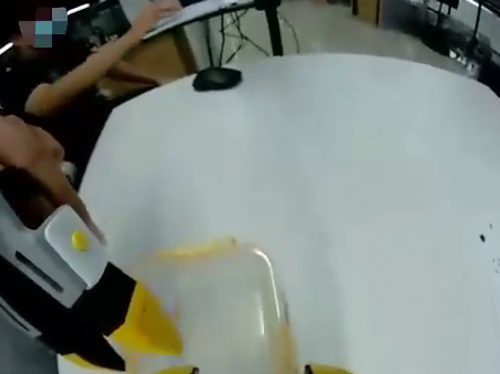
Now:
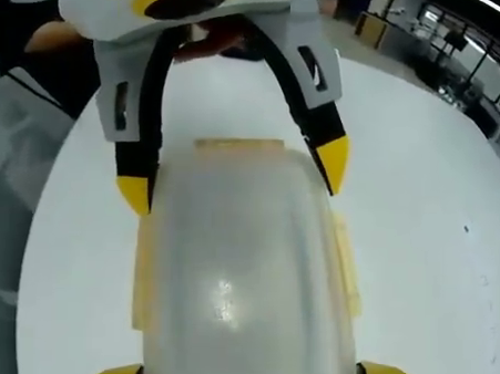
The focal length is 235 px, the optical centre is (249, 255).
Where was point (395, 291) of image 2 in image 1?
[374, 340]
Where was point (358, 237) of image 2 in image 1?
[330, 286]
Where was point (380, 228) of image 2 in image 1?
[360, 269]
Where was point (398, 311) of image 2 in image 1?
[377, 361]
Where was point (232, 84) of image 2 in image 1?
[203, 128]
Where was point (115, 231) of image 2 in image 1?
hidden
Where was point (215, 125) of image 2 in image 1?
[186, 185]
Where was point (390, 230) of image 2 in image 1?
[373, 269]
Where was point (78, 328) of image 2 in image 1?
out of view
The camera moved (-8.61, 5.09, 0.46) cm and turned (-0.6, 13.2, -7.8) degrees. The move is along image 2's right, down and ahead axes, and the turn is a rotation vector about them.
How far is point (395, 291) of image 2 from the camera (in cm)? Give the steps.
In image 1: (374, 340)
Lens distortion: too large to triangulate
Depth ≈ 19.7 cm
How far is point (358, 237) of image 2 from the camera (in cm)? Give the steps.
In image 1: (330, 286)
Lens distortion: too large to triangulate
Depth ≈ 21.3 cm
